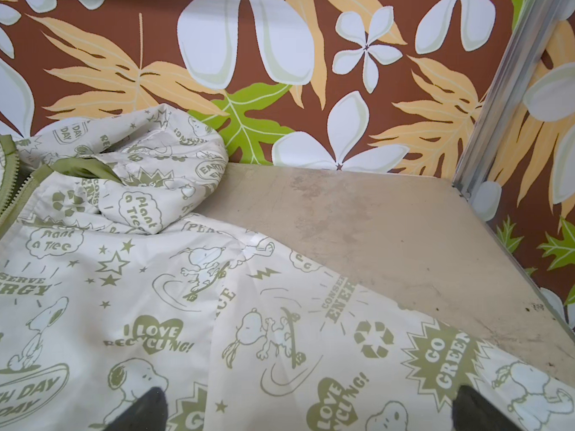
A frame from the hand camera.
- Robot self-check: advance 10 centimeters in gripper direction; still short of the zipper at (12,202)? True or false?
- True
- What left-right shift would put the TCP in line with the zipper at (12,202) (centimetres)? Use a full sentence.
- The lateral shift required before the jaws line up with the zipper at (12,202) is 28.8 centimeters left.
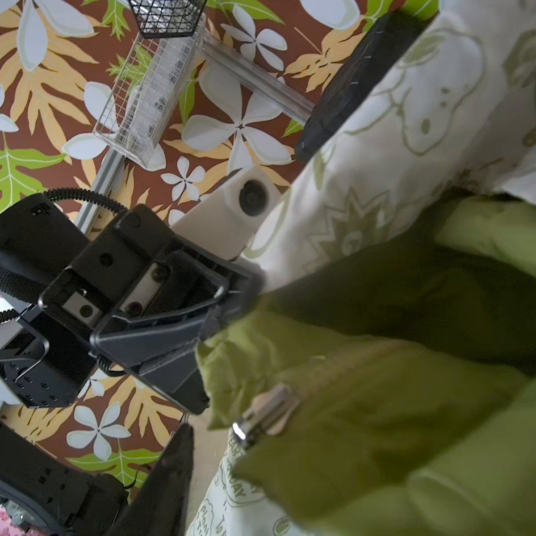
- What left-right shift would put the TCP in line with the metal slider at (264,417) (centimetres)? Use a full sentence.
- The lateral shift required before the jaws line up with the metal slider at (264,417) is 0.4 centimeters right.
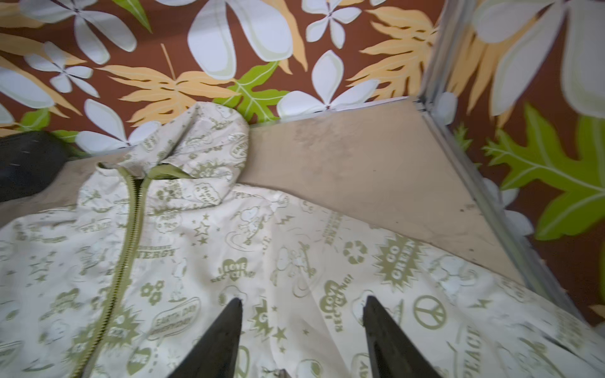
- What left-right shift would put the TCP in line with the zipper (centimetres)? Use a full sentence.
- The lateral shift required before the jaws line up with the zipper is 28.9 centimeters left.
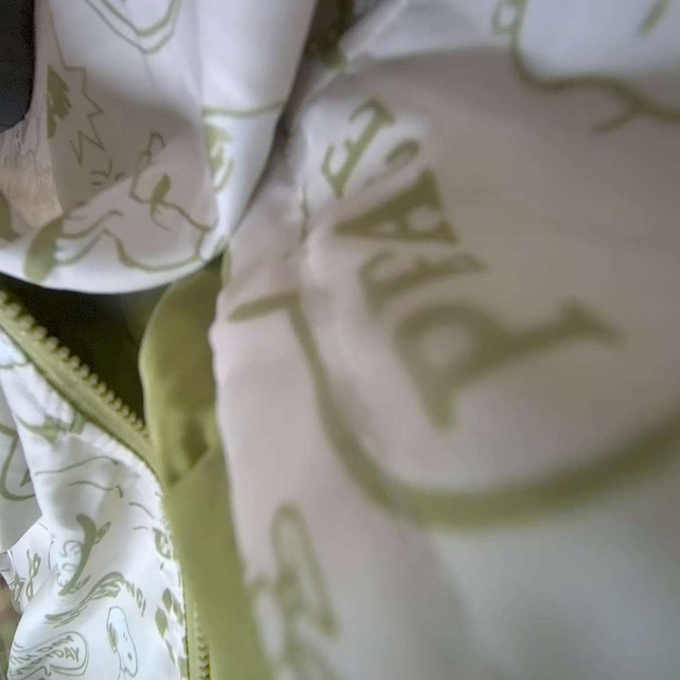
- What left-right shift would put the TCP in line with the zipper at (70,376) (centimetres)? Use a full sentence.
- The lateral shift required before the jaws line up with the zipper at (70,376) is 5.7 centimeters left.
